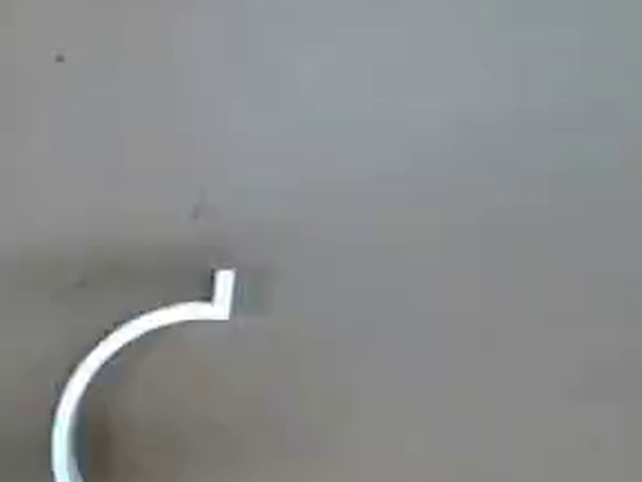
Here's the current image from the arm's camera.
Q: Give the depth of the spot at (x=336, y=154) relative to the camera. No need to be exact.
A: 44 cm
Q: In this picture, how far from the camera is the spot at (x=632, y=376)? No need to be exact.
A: 47 cm
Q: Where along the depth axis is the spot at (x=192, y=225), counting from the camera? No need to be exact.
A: 44 cm
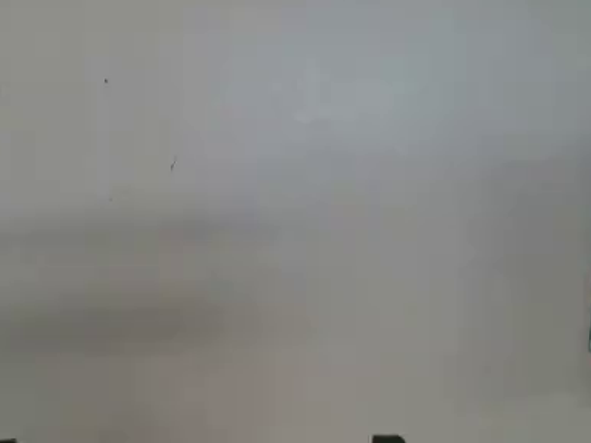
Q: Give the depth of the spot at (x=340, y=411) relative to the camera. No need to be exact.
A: 61 cm
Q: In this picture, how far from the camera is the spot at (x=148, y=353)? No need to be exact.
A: 59 cm
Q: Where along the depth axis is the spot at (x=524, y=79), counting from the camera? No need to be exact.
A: 58 cm
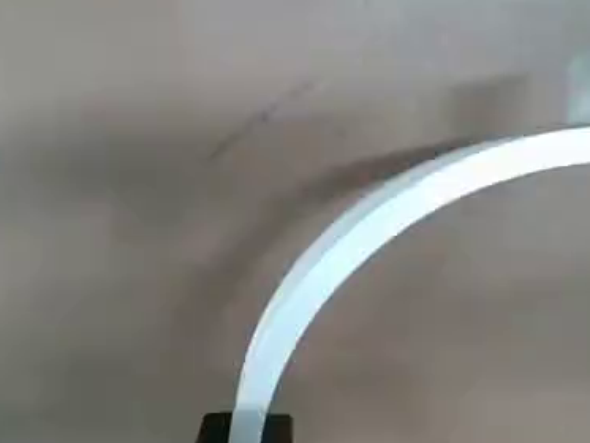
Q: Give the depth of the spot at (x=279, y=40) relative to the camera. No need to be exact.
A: 19 cm
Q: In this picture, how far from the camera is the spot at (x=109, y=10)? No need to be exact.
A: 18 cm
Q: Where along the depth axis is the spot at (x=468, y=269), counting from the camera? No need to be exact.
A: 20 cm
